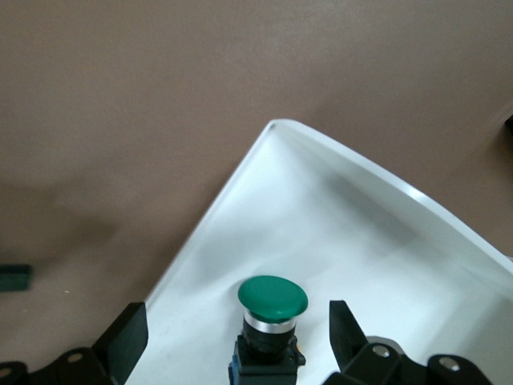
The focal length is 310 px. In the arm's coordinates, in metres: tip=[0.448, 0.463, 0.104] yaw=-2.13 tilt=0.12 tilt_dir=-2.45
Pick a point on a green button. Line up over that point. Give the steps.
Green button: pixel (273, 297)
Spot straight below the gripper: (235, 289)
Gap right in the image ≈ 0.018 m
Gap up in the image ≈ 0.007 m (as if seen from straight overhead; perspective puts the point's pixel below the landing spot)
Image right, in the arm's axes = (cos(yaw), sin(yaw)) = (cos(-2.13), sin(-2.13)) = (-0.531, -0.848)
Image up, in the arm's axes = (-sin(yaw), cos(yaw)) = (0.848, -0.531)
Move = gap right · image right + gap up · image up = 0.018 · (-0.531, -0.848) + 0.007 · (0.848, -0.531) = (-0.004, -0.019) m
Target = tip + move = (0.448, 0.463) + (-0.004, -0.019) = (0.444, 0.444) m
Distance to move = √((-0.004)² + (-0.019)²) = 0.019 m
Lined up before moving (within 0.02 m)? 0.019 < 0.02, so yes
